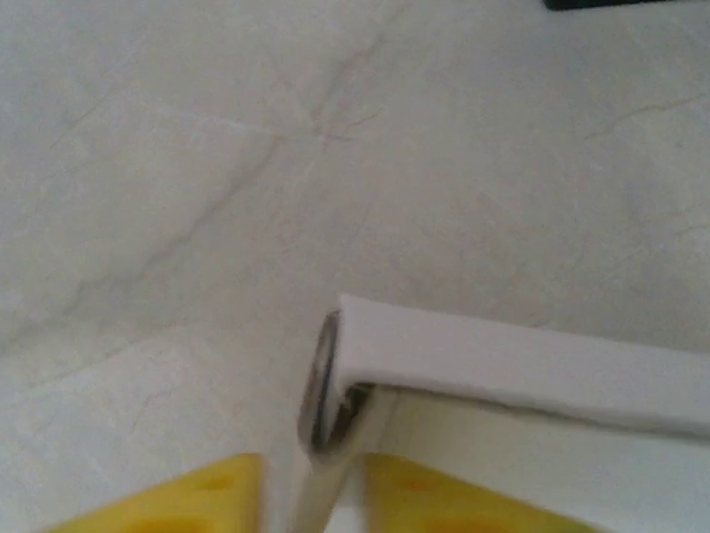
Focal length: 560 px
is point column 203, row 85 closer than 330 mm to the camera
Yes.
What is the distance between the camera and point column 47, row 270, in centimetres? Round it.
Roughly 13 cm from the viewpoint.
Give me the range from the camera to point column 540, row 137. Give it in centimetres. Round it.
Point column 540, row 137 sits about 14 cm away.
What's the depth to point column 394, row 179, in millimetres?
Close to 139 mm.
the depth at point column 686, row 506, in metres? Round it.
Point column 686, row 506 sits about 0.15 m away.
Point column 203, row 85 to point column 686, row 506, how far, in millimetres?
Somewhere around 161 mm.
